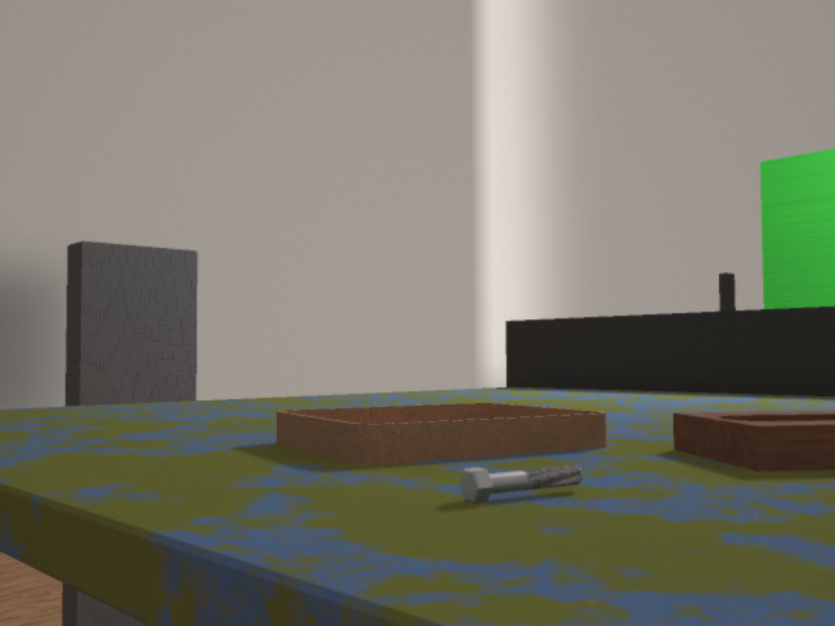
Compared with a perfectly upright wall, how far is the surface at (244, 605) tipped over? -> approximately 0°
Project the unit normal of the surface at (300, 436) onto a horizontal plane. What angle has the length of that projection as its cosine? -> approximately 0°
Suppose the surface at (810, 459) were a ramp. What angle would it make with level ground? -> approximately 90°
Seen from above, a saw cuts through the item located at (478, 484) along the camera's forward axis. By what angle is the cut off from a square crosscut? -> approximately 31°
